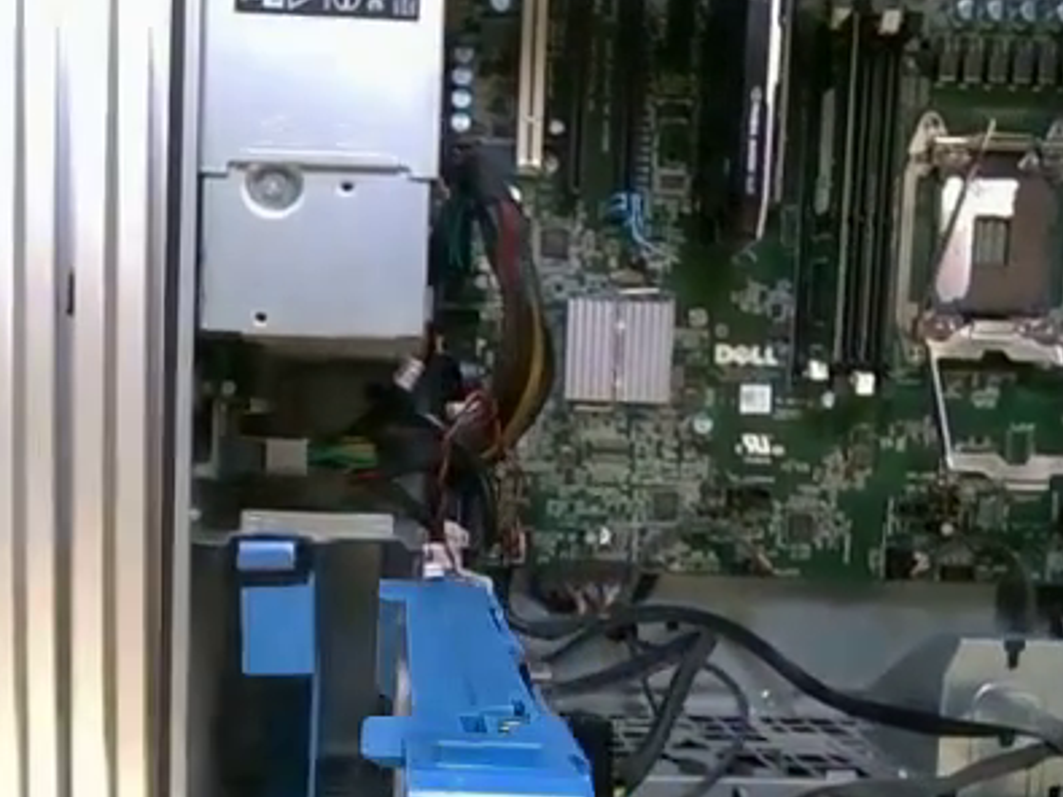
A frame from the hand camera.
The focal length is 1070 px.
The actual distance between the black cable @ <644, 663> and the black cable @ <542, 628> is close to 5 cm.
